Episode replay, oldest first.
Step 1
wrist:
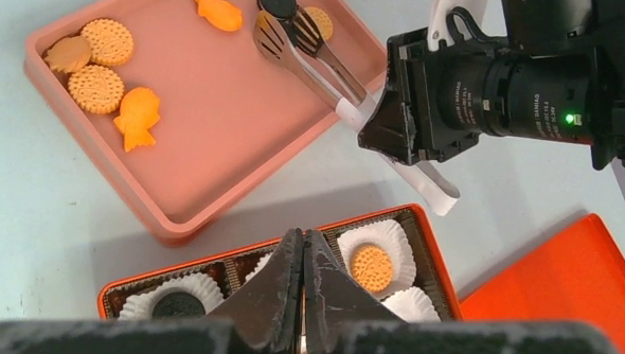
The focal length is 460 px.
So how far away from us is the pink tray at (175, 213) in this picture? 16.6 in
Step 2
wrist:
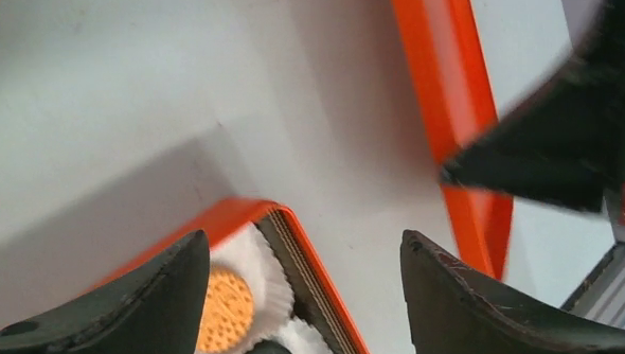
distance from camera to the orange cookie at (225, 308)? 10.5 in
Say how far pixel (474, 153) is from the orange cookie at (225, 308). 6.5 in
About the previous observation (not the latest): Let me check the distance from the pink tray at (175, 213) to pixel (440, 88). 10.1 in
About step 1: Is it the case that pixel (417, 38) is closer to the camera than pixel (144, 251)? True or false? True
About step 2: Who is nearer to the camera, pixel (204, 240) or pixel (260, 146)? Pixel (204, 240)
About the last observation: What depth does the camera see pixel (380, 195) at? 14.0 in
